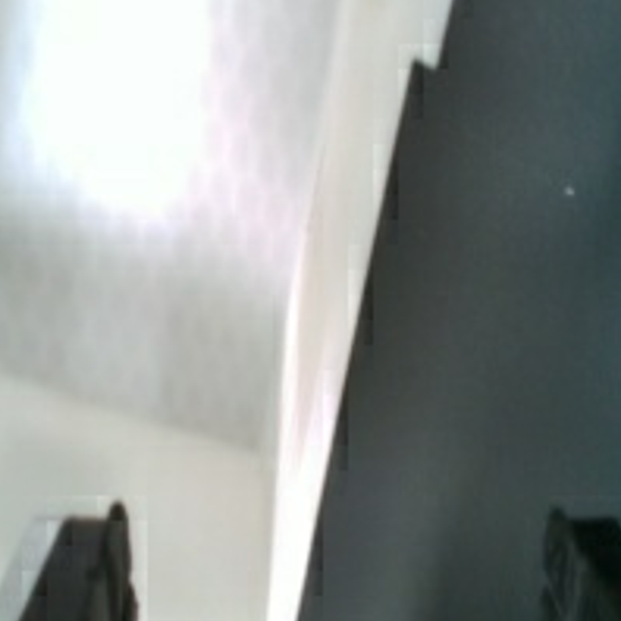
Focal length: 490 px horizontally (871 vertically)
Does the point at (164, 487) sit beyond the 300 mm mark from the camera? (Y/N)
N
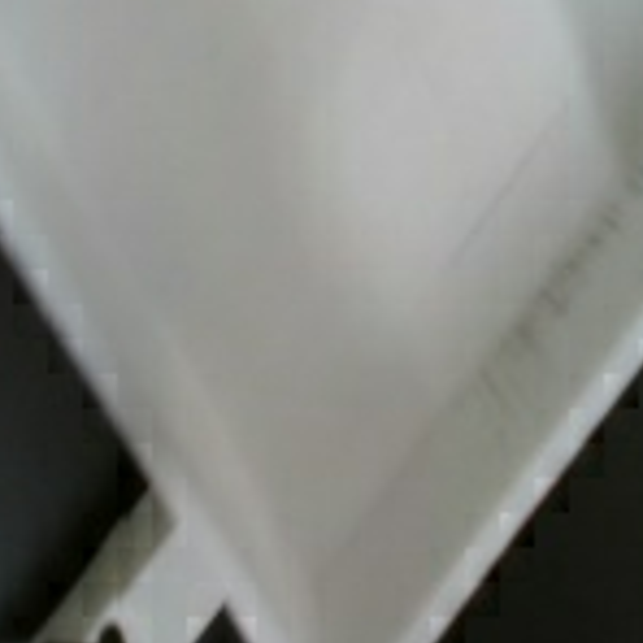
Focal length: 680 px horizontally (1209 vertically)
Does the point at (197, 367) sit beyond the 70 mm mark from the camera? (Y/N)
Y
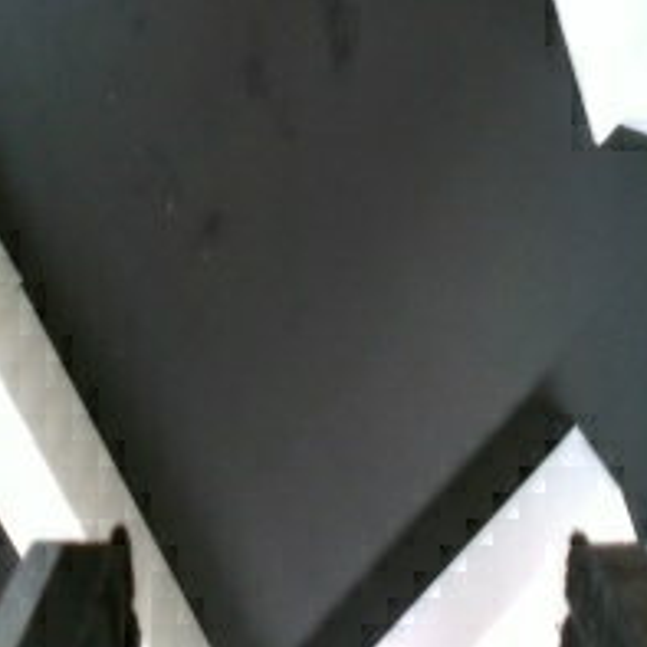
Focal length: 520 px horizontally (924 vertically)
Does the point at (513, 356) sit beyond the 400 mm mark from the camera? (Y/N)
N
